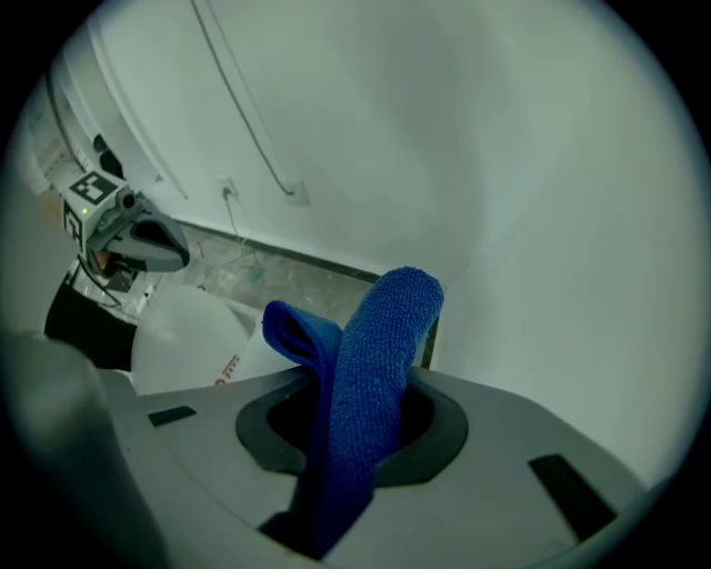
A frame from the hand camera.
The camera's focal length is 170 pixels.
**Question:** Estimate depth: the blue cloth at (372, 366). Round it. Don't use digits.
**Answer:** Six centimetres.

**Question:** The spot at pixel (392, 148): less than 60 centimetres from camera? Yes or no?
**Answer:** Yes.

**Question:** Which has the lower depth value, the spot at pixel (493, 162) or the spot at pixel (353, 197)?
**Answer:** The spot at pixel (493, 162).

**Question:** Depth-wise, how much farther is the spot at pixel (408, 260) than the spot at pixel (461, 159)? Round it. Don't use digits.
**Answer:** Thirty-two centimetres.

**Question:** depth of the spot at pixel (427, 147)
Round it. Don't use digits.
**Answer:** Twenty-seven centimetres.

